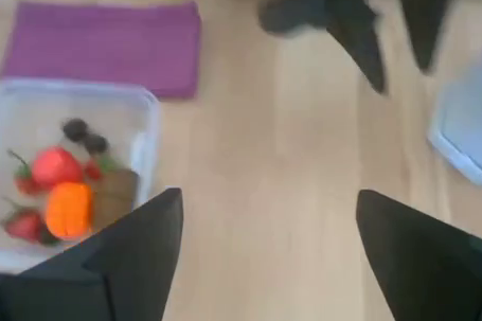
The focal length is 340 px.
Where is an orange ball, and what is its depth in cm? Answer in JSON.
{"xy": [68, 208], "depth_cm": 31.1}
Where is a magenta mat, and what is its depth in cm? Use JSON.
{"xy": [106, 43], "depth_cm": 41.4}
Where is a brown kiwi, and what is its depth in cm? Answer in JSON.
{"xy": [114, 194], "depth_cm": 32.1}
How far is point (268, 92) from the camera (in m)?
0.404
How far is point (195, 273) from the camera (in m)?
0.341
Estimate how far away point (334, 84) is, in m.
0.408
